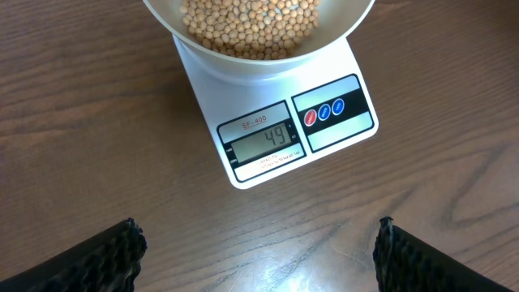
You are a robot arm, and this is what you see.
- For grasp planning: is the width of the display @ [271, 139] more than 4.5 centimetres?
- no
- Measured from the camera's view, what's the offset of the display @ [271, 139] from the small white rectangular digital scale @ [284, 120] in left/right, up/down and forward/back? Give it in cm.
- left: 1.2 centimetres, down: 1.7 centimetres and back: 0.1 centimetres
